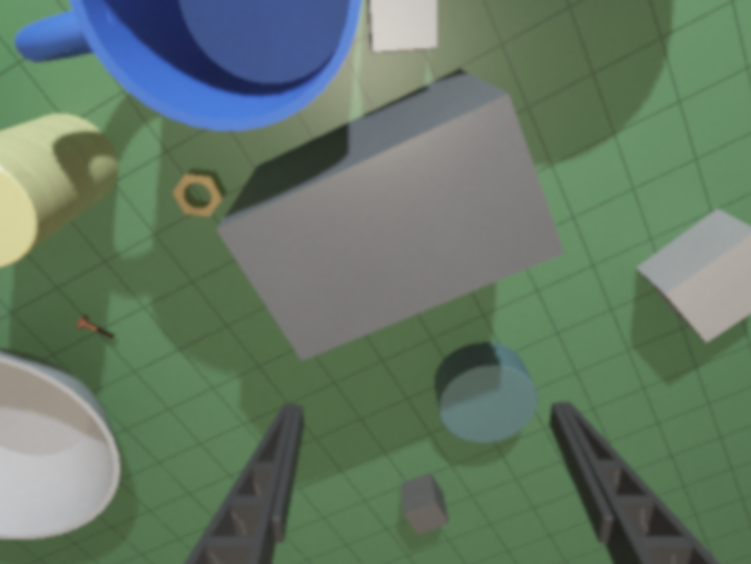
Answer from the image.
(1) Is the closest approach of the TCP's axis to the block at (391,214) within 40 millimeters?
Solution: Yes
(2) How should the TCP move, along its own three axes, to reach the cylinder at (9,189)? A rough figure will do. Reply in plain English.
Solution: The cylinder at (9,189) is 135 millimeters left, 34 millimeters up and 63 millimeters forward.
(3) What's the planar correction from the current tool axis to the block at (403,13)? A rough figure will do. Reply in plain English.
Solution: Move the gripper 2 millimeters left and 90 millimeters up.
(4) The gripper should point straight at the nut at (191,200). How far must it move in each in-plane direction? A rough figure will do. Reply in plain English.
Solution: Shift 99 millimeters left and 8 millimeters up.
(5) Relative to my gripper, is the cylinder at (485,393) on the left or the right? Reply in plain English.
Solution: Right, no doubt.
